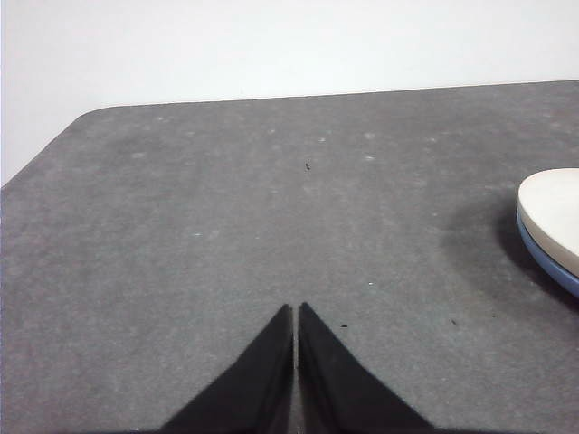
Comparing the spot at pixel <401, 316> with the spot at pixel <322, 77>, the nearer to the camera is the spot at pixel <401, 316>.
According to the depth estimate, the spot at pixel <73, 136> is 58.2 cm from the camera.
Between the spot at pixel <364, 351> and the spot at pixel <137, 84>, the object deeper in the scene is the spot at pixel <137, 84>.
